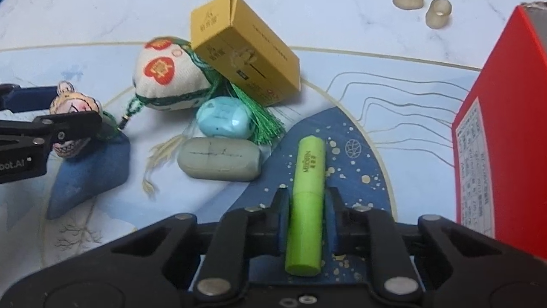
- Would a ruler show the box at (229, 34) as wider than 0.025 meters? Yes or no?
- yes
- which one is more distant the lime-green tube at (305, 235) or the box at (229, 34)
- the box
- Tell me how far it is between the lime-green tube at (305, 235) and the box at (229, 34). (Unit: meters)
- 0.110 meters
